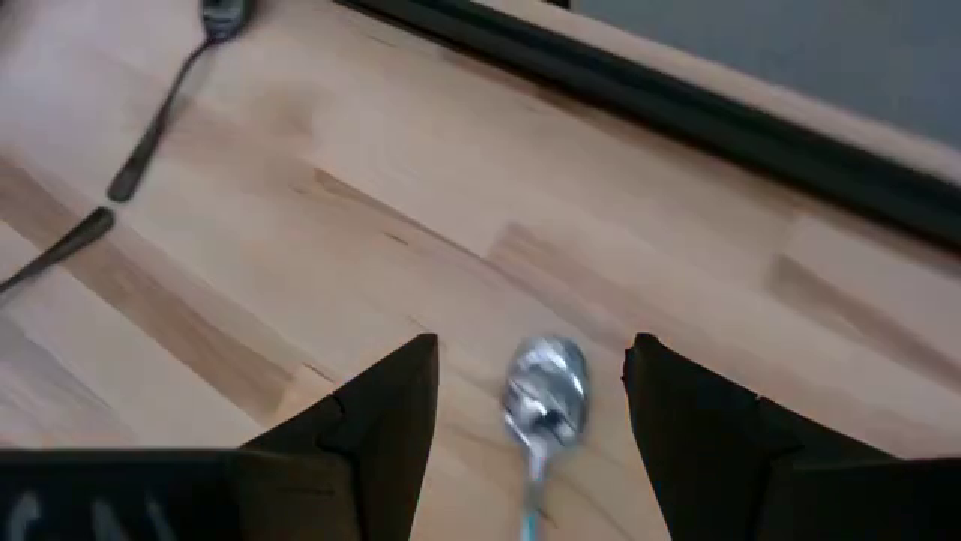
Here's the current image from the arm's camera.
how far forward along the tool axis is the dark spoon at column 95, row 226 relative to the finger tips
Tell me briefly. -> 7.6 in along the approach axis.
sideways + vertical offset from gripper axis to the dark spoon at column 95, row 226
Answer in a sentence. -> Move the gripper 10.0 in left and 0.9 in down.
